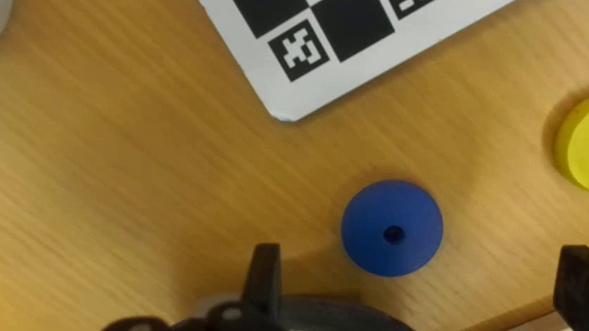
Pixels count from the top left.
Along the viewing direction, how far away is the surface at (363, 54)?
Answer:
About 173 mm.
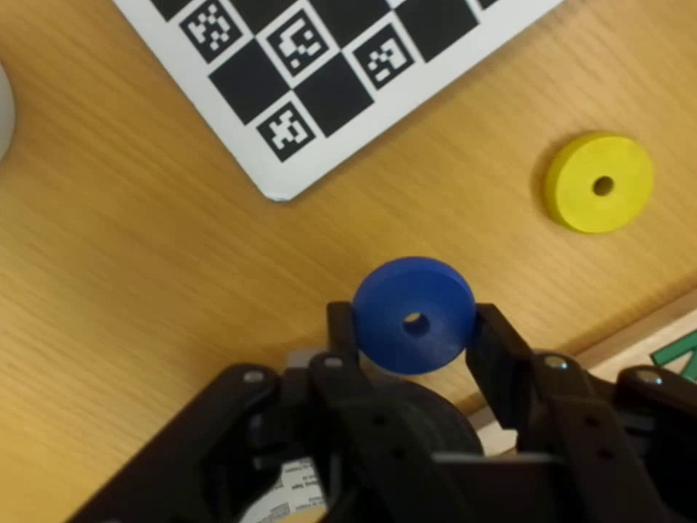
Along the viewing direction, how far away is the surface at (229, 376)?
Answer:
About 116 mm.
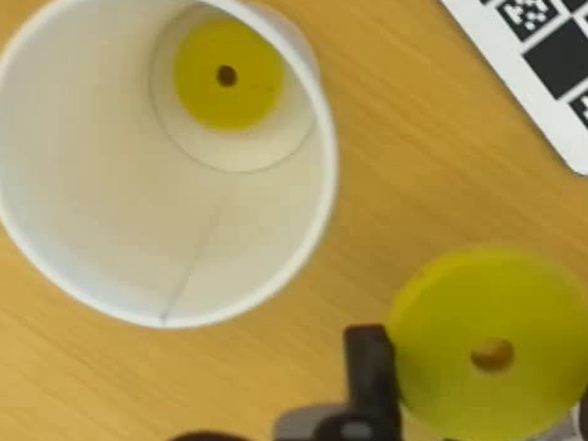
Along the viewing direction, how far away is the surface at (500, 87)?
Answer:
About 319 mm.
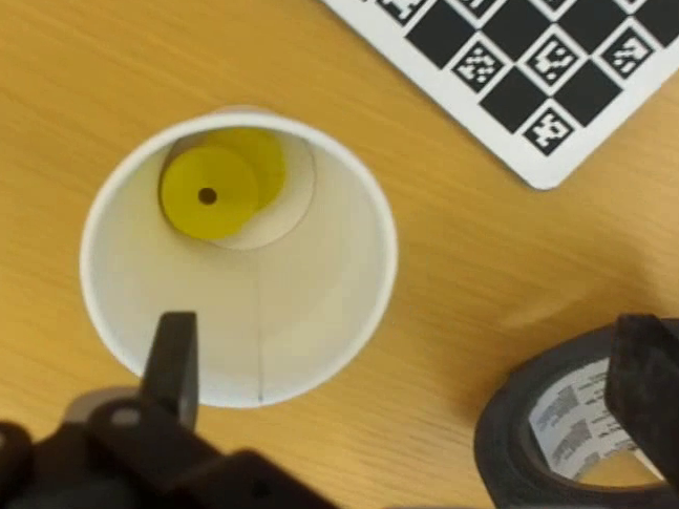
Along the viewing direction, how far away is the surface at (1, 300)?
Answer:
About 323 mm.
